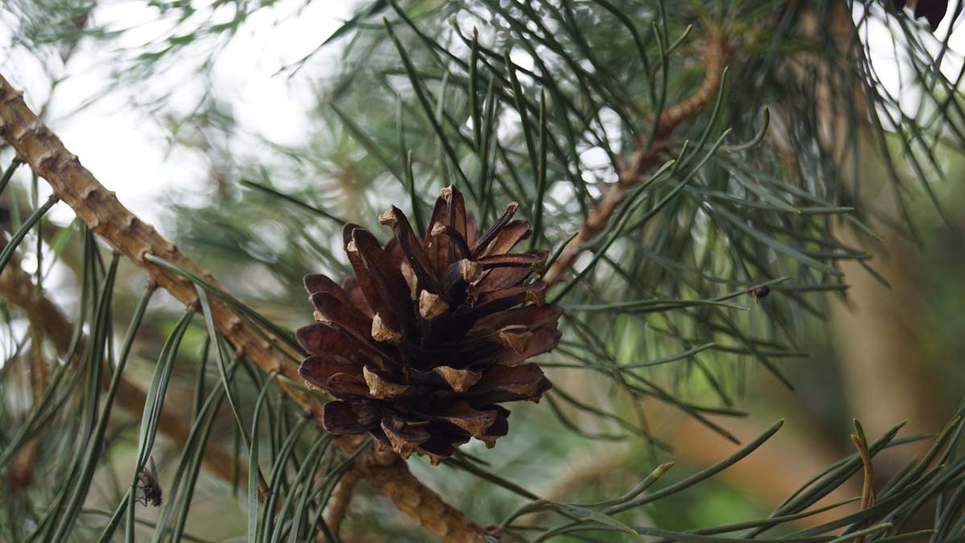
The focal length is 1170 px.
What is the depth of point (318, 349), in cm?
18.8
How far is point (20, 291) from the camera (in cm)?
25.5
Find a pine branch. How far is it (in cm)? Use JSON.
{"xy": [646, 154], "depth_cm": 23.3}
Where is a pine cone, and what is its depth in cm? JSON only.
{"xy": [430, 332], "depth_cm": 18.9}
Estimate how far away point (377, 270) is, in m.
0.186
